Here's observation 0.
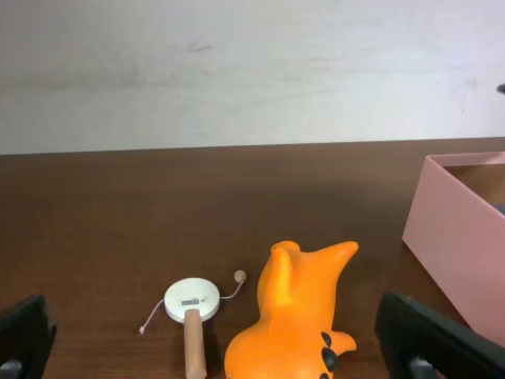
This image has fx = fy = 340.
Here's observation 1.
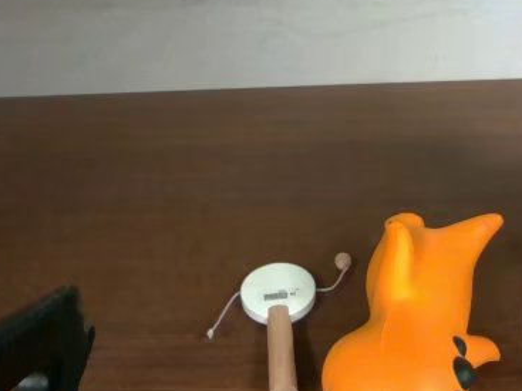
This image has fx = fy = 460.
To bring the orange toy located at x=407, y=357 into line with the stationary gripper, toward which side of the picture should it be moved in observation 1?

Left

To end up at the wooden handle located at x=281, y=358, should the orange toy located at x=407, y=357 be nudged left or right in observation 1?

Left

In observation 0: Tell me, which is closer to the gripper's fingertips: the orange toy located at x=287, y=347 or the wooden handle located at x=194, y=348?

The orange toy

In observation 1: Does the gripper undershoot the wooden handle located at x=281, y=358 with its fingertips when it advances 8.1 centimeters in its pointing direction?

Yes

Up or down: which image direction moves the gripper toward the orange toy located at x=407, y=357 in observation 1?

Down

